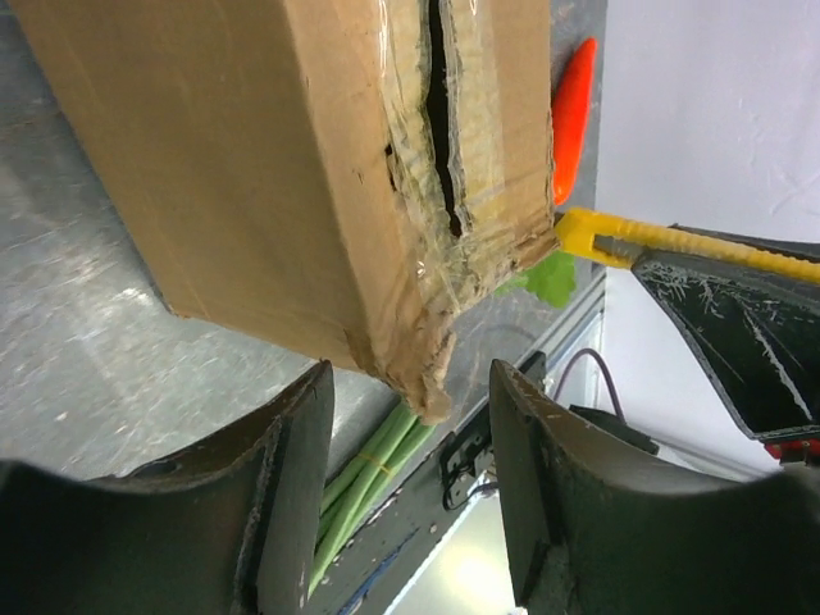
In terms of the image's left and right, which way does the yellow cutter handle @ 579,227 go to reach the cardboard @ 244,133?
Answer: left
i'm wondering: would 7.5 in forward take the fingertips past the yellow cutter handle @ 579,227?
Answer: yes
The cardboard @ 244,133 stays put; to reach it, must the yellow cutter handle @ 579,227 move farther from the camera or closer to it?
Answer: closer
